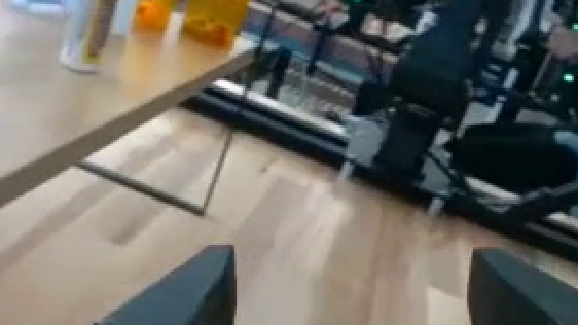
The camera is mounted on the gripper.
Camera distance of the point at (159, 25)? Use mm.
424 millimeters
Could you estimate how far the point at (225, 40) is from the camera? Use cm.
44.3 centimeters
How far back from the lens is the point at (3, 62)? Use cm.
27.3 centimeters
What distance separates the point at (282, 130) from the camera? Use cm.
77.8 centimeters
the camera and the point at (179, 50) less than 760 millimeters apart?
Yes
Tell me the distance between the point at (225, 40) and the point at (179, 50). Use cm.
5.5 centimeters
